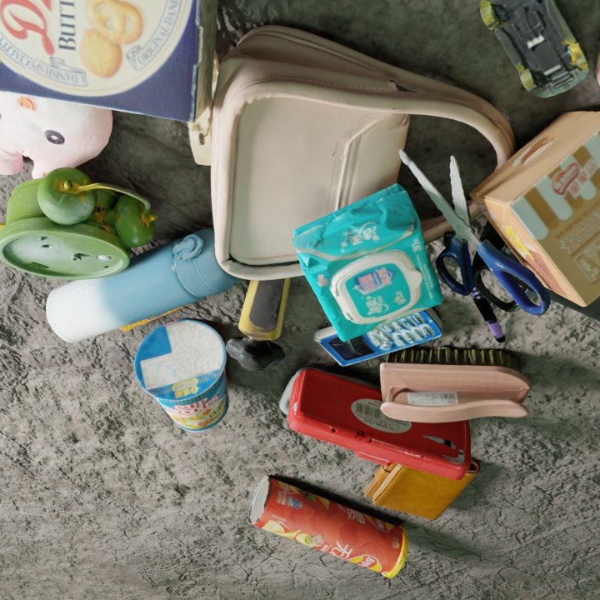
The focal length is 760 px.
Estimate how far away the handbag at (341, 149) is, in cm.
59.0
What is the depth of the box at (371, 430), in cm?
83.6
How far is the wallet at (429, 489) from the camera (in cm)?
95.4
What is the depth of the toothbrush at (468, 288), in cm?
68.3
